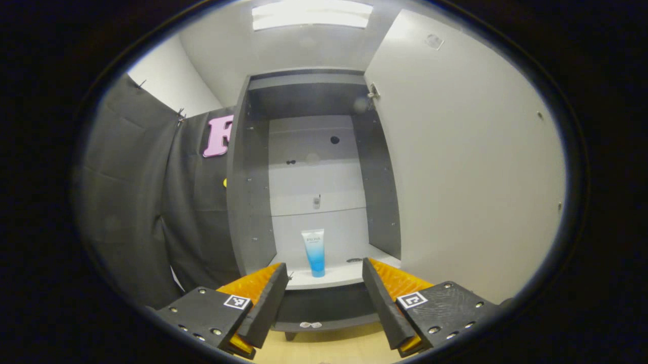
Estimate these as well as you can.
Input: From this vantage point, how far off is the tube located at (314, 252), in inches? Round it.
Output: 13in
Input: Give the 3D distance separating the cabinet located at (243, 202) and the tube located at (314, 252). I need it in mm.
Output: 206mm
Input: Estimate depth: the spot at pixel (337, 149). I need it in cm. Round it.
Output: 66cm
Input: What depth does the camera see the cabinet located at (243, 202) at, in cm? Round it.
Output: 33cm
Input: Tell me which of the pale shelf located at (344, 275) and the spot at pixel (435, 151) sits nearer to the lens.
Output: the spot at pixel (435, 151)
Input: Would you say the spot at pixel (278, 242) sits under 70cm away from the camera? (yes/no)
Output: yes
